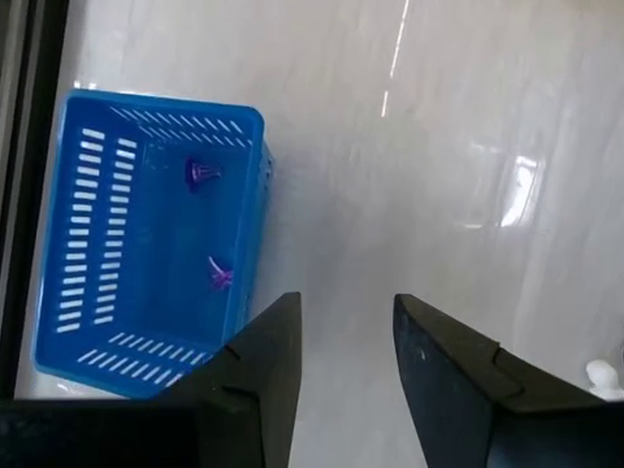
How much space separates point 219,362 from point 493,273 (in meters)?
0.194

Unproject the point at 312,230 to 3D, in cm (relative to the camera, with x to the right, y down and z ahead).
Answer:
(0.0, -0.2, 24.8)

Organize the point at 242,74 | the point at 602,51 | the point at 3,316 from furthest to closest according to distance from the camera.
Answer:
1. the point at 3,316
2. the point at 242,74
3. the point at 602,51

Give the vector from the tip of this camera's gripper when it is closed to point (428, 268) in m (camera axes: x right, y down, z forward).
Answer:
(0.055, -0.001, 0.124)

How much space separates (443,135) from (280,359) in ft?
0.631

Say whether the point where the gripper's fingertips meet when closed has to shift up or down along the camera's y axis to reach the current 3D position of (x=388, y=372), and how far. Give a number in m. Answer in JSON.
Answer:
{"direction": "down", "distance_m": 0.059}

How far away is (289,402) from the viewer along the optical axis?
0.267 ft

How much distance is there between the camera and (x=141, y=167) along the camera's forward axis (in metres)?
0.267

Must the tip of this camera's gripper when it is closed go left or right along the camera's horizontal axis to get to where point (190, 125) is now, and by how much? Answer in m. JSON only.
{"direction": "left", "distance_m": 0.075}

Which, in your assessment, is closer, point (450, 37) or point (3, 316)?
point (450, 37)

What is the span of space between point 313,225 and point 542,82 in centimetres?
14.3

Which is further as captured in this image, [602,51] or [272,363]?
[602,51]

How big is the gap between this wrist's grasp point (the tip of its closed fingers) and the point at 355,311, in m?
0.137

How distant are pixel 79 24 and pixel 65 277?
174 mm

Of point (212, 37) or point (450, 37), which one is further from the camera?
point (212, 37)

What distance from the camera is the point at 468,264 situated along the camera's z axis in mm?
229

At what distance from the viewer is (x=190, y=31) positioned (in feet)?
0.864

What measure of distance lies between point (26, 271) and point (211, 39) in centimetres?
20.5

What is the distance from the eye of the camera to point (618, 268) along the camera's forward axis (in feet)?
0.696

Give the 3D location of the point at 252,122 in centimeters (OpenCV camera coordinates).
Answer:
(-2.8, -5.2, 19.8)

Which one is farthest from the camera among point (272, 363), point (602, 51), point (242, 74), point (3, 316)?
point (3, 316)

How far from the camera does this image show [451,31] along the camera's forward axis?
0.228 m

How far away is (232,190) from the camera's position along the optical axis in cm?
25.6

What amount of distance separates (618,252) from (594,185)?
0.036 m

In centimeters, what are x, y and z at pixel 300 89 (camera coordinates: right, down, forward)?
(-0.7, -8.5, 24.8)

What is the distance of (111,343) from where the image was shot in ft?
0.828

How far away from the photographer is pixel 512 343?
0.736ft
